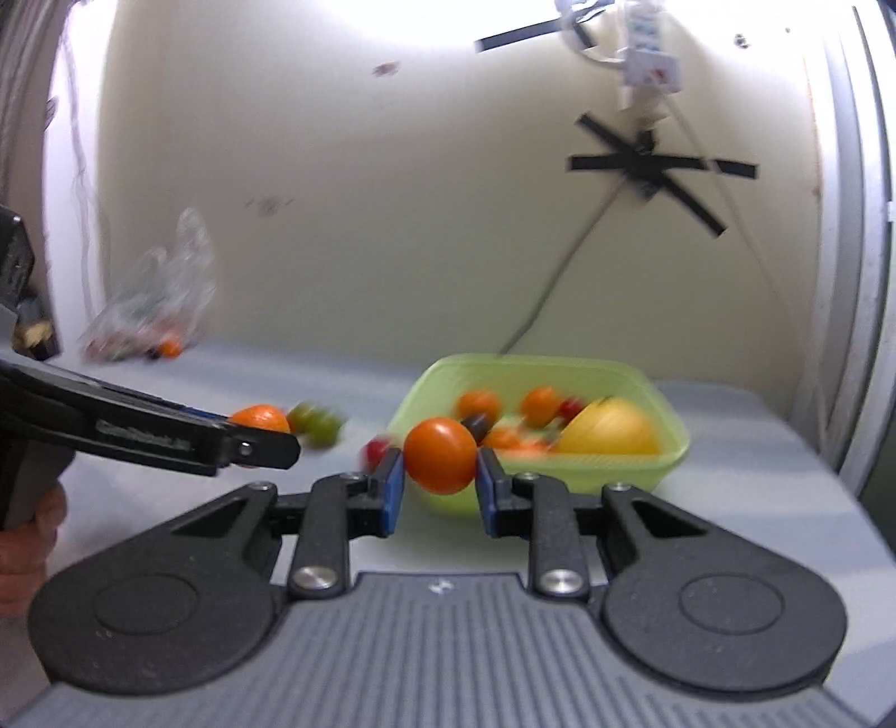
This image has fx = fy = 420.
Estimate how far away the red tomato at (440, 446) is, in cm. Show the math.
Real size ~ 2.7 cm
Endpoints: (440, 418), (440, 494)
Apparent size = 494 - 418 = 76 px
Distance = focal length * real size / apparent size = 420 * 2.7 / 76 = 14.9 cm
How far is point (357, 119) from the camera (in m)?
0.478
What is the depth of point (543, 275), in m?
0.476
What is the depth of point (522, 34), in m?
0.381
